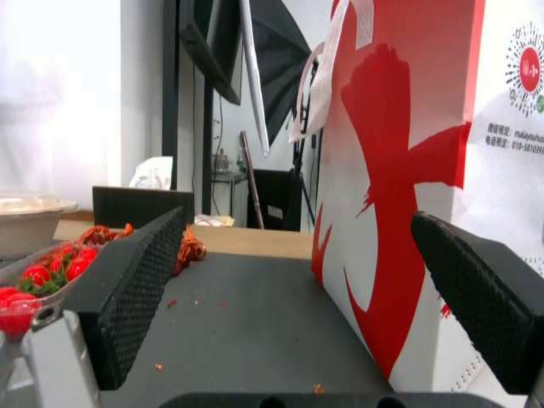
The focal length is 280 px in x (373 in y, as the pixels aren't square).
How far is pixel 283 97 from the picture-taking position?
1338 mm

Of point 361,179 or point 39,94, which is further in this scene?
point 39,94

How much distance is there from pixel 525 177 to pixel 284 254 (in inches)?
17.30

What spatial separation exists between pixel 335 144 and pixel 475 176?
177 mm

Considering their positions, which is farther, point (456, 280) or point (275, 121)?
point (275, 121)

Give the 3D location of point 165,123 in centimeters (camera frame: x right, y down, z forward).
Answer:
(-35.5, -20.3, 90.4)

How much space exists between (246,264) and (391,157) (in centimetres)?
34.0

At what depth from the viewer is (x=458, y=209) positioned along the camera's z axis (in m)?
0.162

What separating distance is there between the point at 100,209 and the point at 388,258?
70.8cm

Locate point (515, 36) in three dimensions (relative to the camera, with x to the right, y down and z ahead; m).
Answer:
(0.140, -0.074, 0.159)

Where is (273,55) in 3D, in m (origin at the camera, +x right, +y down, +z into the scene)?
(0.001, -0.540, 1.321)

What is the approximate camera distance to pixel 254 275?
0.456 meters

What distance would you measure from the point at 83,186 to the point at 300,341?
2.427ft

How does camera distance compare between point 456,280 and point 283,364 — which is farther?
point 283,364

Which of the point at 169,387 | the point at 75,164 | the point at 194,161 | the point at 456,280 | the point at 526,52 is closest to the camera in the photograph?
the point at 456,280

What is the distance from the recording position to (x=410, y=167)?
0.642ft

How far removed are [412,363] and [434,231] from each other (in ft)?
0.401

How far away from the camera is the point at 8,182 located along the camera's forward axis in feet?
2.590

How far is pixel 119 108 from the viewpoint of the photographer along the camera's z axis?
2.522 ft

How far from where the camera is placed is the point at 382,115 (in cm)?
22.9

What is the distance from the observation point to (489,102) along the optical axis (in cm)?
15.9

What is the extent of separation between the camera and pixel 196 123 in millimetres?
1233

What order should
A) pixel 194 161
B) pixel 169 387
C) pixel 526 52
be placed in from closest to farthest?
pixel 526 52, pixel 169 387, pixel 194 161
